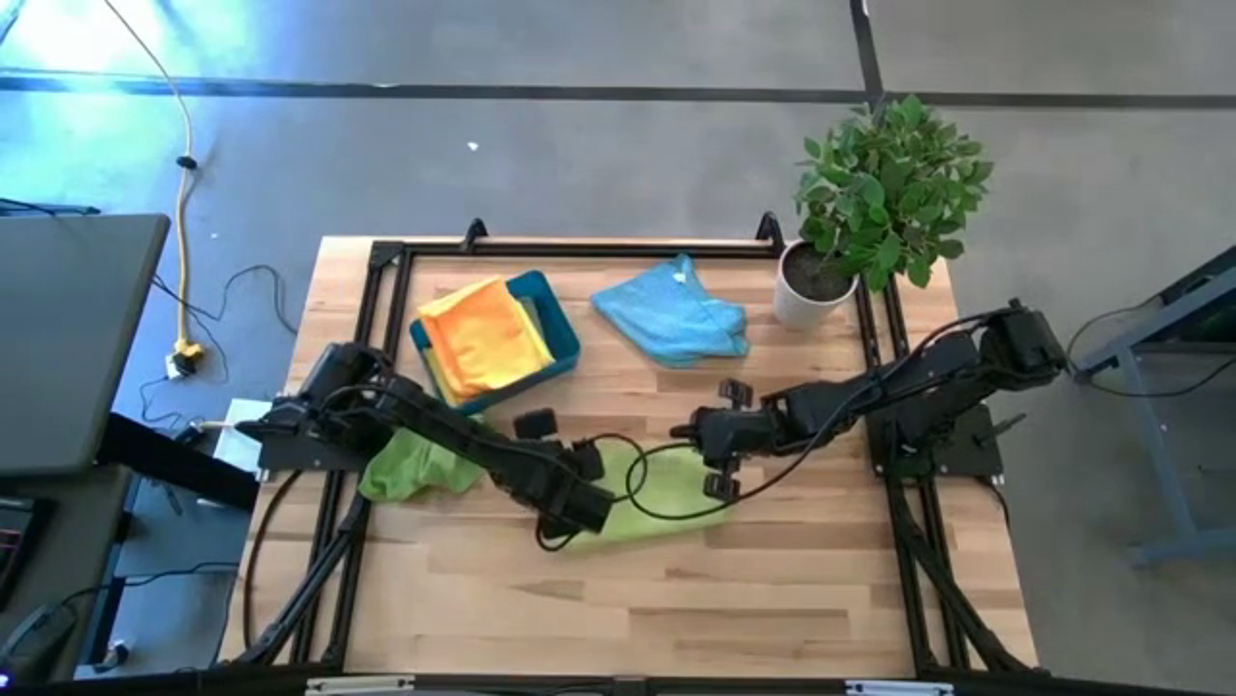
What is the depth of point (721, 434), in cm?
78.7
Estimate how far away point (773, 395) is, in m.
0.80
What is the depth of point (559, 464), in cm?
74.4
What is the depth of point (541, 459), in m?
0.73
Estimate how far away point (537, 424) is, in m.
0.90
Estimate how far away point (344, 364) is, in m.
0.68
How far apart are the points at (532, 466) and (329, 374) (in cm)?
24.8
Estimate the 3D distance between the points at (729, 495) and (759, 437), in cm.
13.7
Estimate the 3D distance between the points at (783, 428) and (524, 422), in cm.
36.8
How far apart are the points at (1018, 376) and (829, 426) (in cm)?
20.5
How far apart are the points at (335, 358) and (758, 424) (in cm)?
50.8
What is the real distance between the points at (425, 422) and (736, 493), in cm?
45.8
